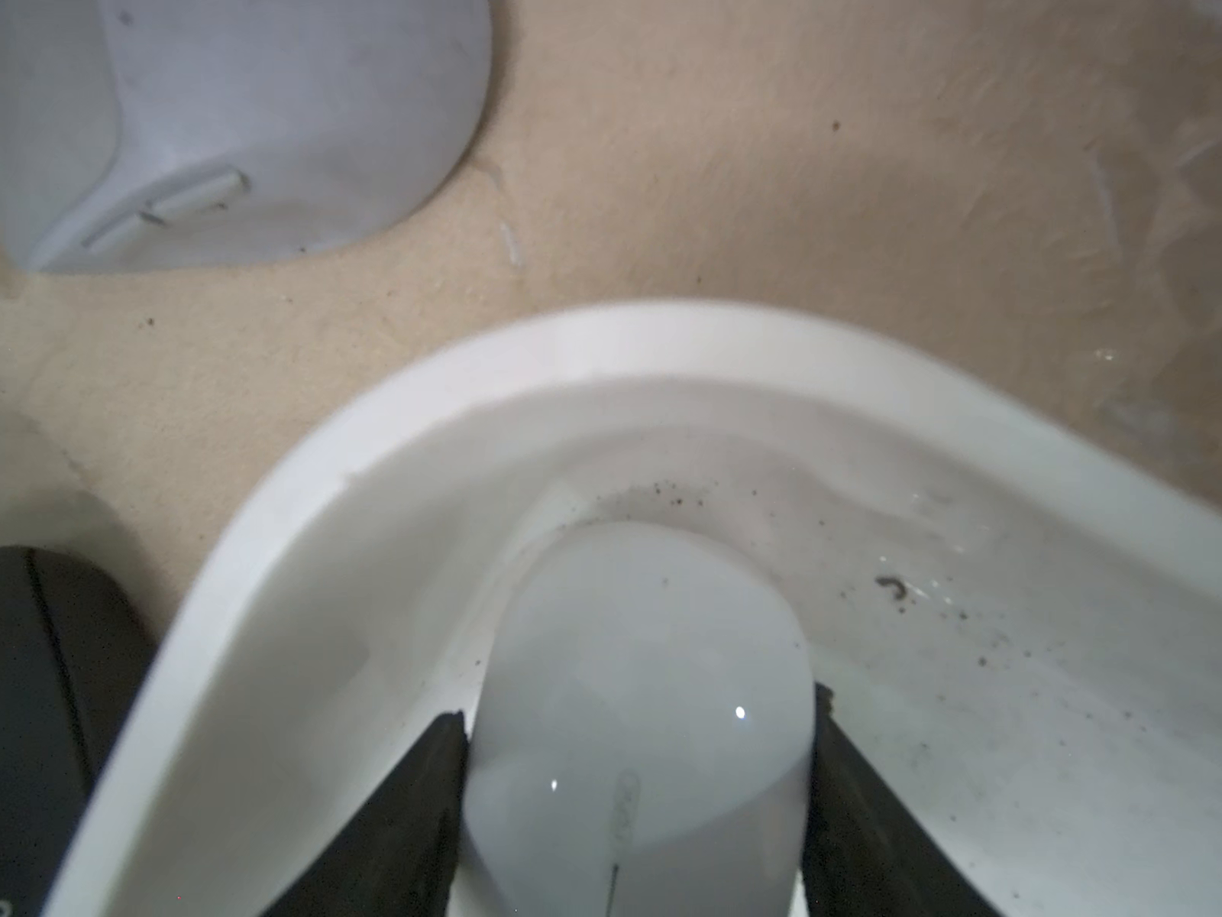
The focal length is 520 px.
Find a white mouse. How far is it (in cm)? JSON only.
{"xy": [643, 730], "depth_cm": 7.4}
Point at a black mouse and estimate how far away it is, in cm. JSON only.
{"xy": [27, 638], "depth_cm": 10.6}
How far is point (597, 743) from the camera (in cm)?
7.3
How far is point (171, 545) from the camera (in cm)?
12.5
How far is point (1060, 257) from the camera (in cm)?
9.8
